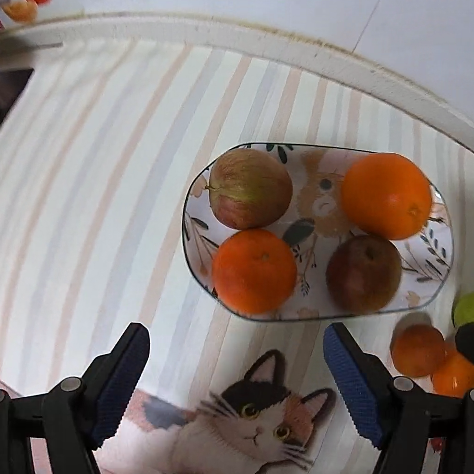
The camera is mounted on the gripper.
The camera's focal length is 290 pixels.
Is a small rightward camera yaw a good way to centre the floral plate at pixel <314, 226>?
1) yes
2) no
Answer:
1
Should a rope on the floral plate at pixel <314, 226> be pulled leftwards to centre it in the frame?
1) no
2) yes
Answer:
2
